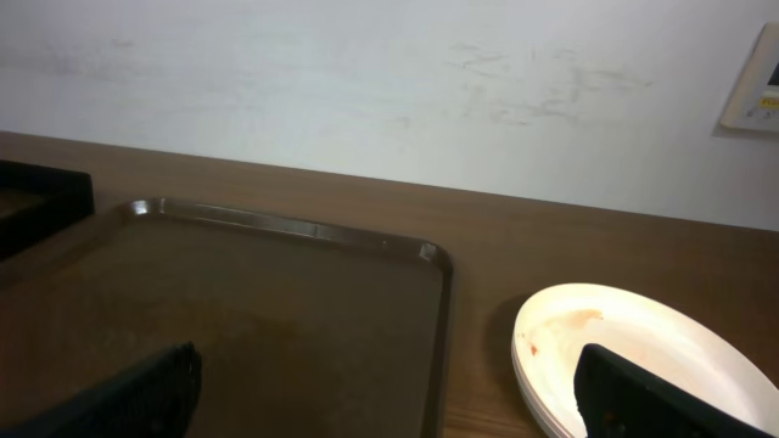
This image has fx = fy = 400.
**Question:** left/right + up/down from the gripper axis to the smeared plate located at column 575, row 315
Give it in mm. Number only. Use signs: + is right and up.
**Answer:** 166, -153

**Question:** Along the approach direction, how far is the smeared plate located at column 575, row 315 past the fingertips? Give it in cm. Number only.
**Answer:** 21.1

